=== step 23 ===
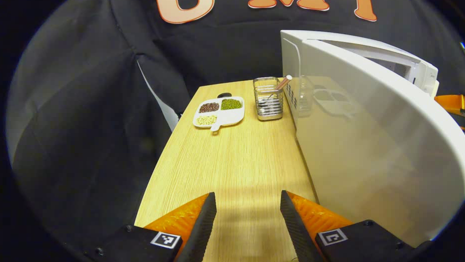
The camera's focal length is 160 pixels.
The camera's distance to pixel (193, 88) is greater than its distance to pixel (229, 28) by 324 millimeters.
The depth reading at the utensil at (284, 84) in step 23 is 334 millimeters.
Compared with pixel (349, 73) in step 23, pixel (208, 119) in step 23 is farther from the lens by 370 millimeters.
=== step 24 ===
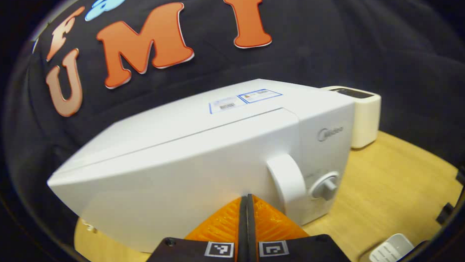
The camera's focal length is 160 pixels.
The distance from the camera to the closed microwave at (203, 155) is 105 millimeters.
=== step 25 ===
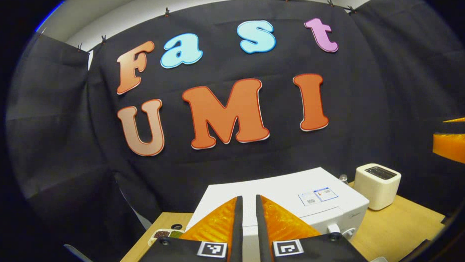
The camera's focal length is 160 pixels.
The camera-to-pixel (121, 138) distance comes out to 763 millimeters.
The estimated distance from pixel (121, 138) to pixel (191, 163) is 469 millimeters.
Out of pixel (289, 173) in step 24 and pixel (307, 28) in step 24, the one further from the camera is pixel (307, 28) in step 24.
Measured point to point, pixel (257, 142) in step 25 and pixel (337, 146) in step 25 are 405 millimeters apart.
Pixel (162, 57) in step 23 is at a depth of 730 millimeters.
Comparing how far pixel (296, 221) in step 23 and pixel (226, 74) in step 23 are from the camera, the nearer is pixel (296, 221) in step 23.
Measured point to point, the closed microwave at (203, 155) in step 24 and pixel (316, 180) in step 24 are 120 millimeters apart.
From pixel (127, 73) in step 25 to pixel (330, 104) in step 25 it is 1069 millimeters.
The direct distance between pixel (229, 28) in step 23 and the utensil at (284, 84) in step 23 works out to 458 millimeters.
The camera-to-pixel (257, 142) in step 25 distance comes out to 694 millimeters.
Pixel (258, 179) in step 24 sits 122 millimeters from the camera.
